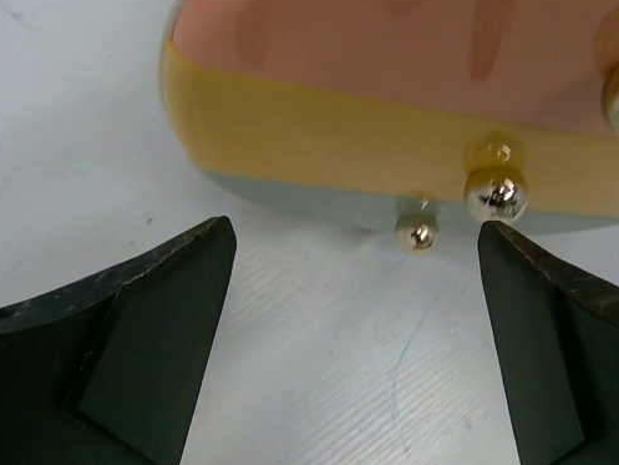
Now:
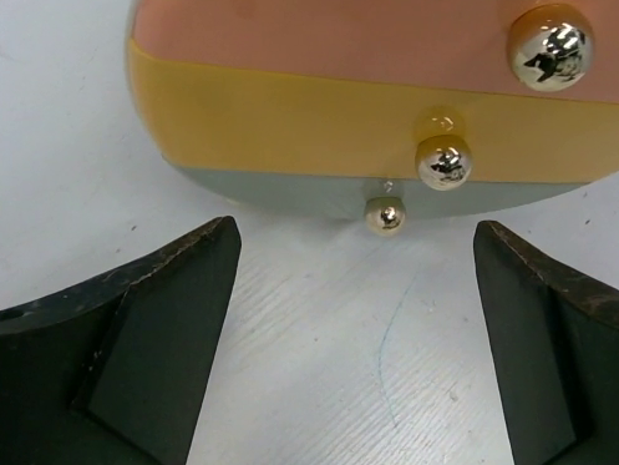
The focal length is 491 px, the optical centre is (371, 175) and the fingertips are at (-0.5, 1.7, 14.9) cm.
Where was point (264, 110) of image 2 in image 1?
[305, 129]
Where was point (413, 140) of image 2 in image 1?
[463, 167]
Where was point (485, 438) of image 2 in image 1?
out of view
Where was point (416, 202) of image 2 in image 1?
[451, 222]
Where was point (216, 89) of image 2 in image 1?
[256, 104]
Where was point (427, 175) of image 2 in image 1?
[476, 206]
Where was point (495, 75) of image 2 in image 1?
[575, 112]
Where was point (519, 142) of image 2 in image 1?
[581, 179]
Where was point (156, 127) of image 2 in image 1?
[185, 134]
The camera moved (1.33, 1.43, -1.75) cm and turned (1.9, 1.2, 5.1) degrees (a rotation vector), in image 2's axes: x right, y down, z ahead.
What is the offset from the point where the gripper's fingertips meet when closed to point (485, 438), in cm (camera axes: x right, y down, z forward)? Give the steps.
Match in image 1: out of view, so can't triangulate
Depth by eye ~ 29.4 cm
Right of the camera ~ 6.9 cm
Down from the camera ~ 15.9 cm
Offset = (right, down, depth) - fingertips = (6.9, 15.9, 29.4) - (-0.5, 1.7, 14.9) = (7.4, 14.2, 14.5) cm
Would the fingertips close on that exact spot? no
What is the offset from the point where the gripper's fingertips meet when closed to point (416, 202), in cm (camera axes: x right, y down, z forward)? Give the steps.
Match in image 1: (451, 222)
Lens distortion: small
Without the rotation = (451, 222) rotated by (-1.9, -1.2, -5.1) degrees = (445, 231)
Disparity in x = 445 - 416 = 29 px
Pixels from centre = 445 - 371 = 74 px
Depth = (focal length * move right - pixels from centre * move ahead) / disparity = (491 * 1.33 - 74 * (-1.75)) / 29 = (653.03 - (-129.5)) / 29 = 782.53 / 29 = 27.0 cm
Right of the camera = (x - centre x) * depth / focal length = (416 - 371) * 27.0 / 491 = 2.5 cm
Down from the camera = (y - centre y) * depth / focal length = (202 - 175) * 27.0 / 491 = 1.5 cm
Offset = (right, down, depth) - fingertips = (2.5, 1.5, 27.0) - (-0.5, 1.7, 14.9) = (3.0, -0.2, 12.1) cm
Would the fingertips close on that exact spot? no
